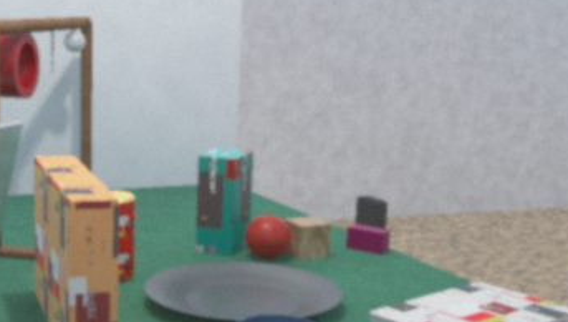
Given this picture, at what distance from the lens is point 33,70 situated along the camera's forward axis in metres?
1.61

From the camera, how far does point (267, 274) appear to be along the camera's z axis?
140.1cm

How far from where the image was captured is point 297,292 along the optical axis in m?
1.34

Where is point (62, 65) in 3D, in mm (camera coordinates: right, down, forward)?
(-443, -190, 1928)

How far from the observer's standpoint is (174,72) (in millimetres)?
2052

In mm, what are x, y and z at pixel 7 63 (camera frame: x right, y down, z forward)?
(-436, -153, 1521)

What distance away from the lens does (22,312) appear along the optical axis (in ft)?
3.99

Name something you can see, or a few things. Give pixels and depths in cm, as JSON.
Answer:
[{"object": "box", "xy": [224, 200], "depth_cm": 153.0}]

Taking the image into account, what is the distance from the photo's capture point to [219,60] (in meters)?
2.10

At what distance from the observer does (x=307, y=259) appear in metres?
1.54

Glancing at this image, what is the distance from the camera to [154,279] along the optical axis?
4.340ft
